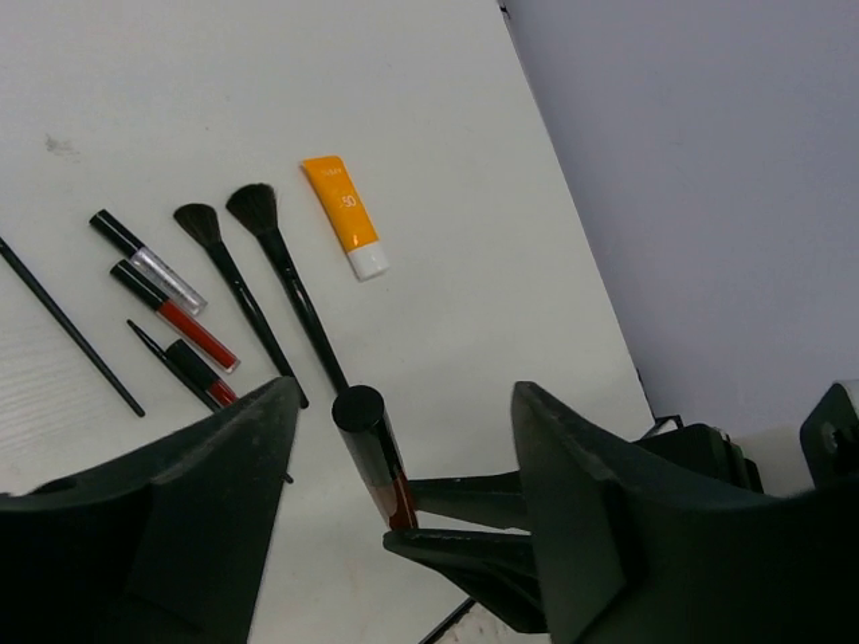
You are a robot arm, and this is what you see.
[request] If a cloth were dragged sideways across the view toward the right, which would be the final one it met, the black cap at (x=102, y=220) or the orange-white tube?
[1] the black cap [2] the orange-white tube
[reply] 2
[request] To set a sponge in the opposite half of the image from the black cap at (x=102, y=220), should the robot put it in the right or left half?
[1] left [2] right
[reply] 2
